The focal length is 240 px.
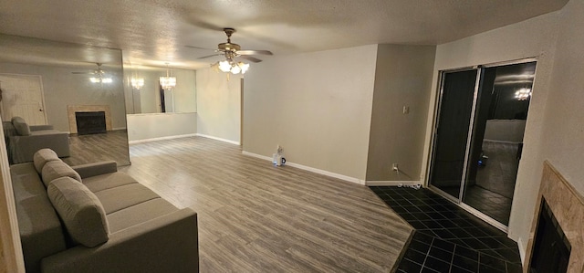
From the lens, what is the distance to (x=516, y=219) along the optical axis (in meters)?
2.65

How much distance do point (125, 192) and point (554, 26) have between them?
15.1 ft

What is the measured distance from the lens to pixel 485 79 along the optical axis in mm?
3203

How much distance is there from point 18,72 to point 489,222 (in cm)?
716

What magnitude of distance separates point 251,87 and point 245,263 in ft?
14.5

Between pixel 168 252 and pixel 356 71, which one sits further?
pixel 356 71

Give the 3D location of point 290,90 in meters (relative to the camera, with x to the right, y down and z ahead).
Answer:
(-0.03, -0.98, 5.18)

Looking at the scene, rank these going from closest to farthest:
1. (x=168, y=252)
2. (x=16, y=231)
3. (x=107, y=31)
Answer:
(x=16, y=231) < (x=168, y=252) < (x=107, y=31)

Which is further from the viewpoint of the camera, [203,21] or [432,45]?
[432,45]

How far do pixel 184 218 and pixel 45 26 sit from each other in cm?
359

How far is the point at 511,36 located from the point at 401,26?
1186 millimetres

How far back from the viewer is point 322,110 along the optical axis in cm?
472

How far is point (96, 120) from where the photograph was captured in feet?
15.6

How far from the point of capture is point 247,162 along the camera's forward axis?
18.1 ft

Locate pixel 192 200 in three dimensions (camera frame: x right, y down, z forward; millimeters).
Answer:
(-1437, 919, 3484)

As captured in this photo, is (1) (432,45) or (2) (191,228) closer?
(2) (191,228)

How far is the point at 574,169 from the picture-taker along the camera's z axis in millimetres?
1481

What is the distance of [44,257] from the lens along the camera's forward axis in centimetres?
139

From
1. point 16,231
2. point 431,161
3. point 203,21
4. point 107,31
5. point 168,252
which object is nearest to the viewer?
point 16,231

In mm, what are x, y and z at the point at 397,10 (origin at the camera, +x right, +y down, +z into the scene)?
(1059, -1265, 2434)

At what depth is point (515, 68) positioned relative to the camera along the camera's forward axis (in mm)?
2846

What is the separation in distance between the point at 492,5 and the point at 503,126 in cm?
151

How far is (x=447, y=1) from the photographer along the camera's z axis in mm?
2193
